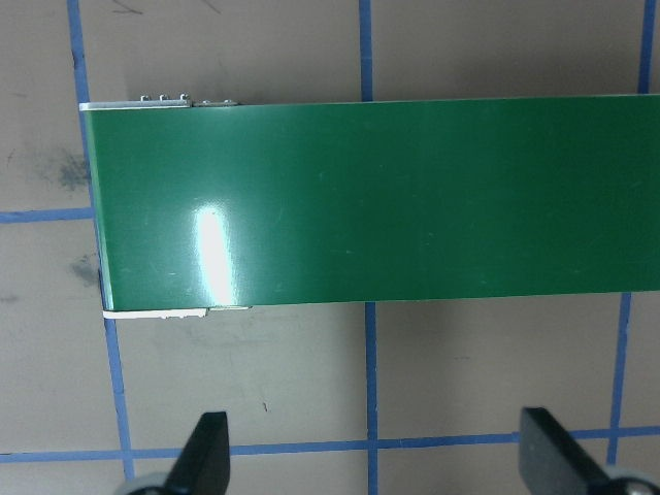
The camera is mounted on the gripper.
1. Could you estimate how far pixel column 267, row 196 is from the camera?
It's roughly 35.9cm from the lens.
2. I wonder if pixel column 545, row 122 is further away from the camera than pixel column 69, row 454. (yes/no)
no
3. How far is pixel column 73, row 85 located from pixel column 267, row 196?
Approximately 20.5cm.
4. How far is pixel column 69, row 454 to pixel column 459, row 203?
It comes to 43.8cm.
5. How far is it from pixel column 564, row 364 over to pixel column 22, row 233?
~51.9cm
6. Give the depth of pixel column 459, row 203 relative to the camera.
The camera is 36.5cm from pixel column 459, row 203.
7. what depth is pixel column 22, row 233 at
42.8cm or so.
8. Guess how far pixel column 73, row 85 is from the lens.
40.6cm or so.
